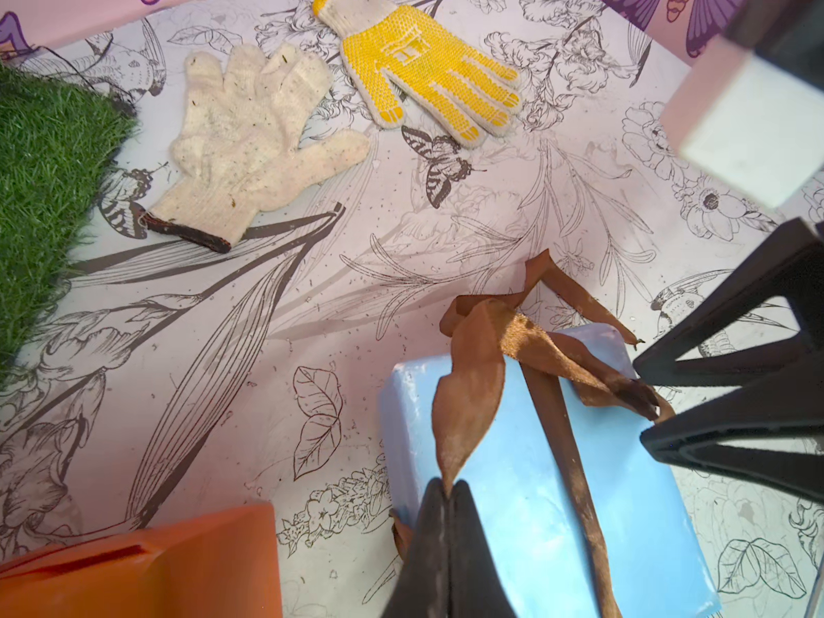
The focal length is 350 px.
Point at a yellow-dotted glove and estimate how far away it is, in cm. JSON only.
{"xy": [399, 48], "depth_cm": 36.6}
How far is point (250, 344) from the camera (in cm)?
24.2
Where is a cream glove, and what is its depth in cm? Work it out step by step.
Position in the image: (248, 170)
Edge pixels: (182, 129), (341, 171)
Size in pixels = √((341 - 182)² + (171 - 129)²) = 164 px
Physical size ≈ 13.8 cm
Depth = focal length · physical size / size in pixels = 350 · 13.8 / 164 = 29.5 cm
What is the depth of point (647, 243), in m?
0.327
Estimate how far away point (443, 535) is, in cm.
7.2
